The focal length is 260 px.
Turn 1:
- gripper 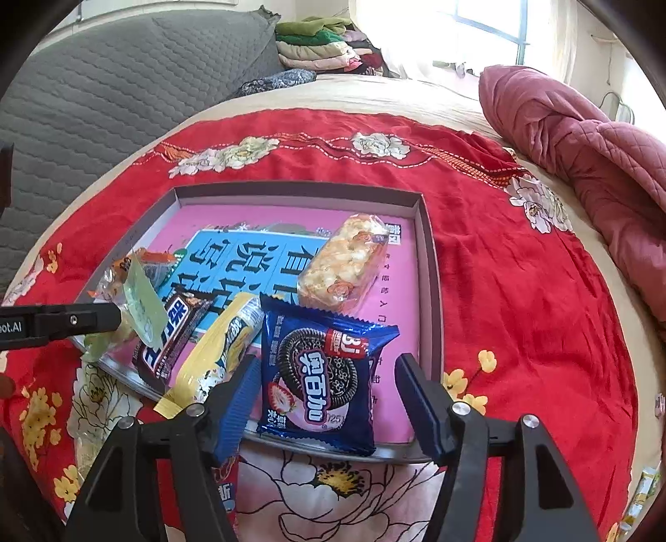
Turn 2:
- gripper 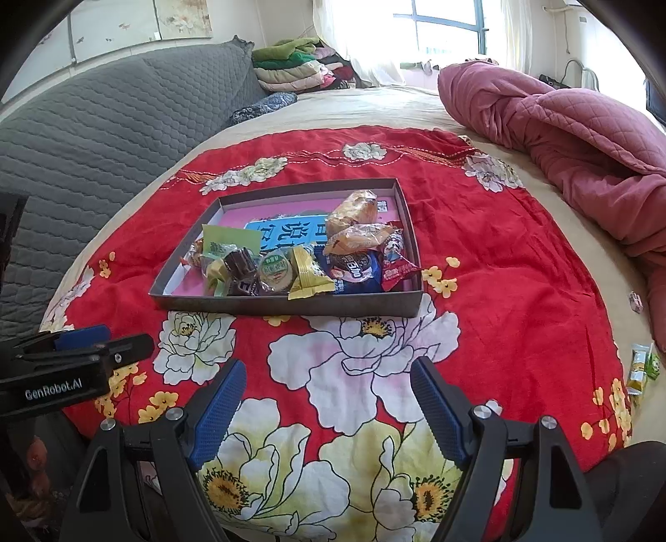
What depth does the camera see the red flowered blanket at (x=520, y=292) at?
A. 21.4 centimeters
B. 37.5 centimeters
A
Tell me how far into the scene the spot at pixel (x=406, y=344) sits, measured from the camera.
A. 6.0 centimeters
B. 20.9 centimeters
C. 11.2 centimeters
B
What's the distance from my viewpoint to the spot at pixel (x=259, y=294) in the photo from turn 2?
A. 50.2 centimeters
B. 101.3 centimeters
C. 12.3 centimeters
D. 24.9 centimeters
D
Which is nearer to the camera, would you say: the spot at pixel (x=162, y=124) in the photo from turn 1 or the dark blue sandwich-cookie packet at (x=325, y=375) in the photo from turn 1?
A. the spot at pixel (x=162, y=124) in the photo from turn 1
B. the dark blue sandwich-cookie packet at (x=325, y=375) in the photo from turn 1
B
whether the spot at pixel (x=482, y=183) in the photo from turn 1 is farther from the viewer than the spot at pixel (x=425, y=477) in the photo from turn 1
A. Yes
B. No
A
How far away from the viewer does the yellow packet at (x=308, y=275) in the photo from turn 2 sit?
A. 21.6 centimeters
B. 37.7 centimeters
A
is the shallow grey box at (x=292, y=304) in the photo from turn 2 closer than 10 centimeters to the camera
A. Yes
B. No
B
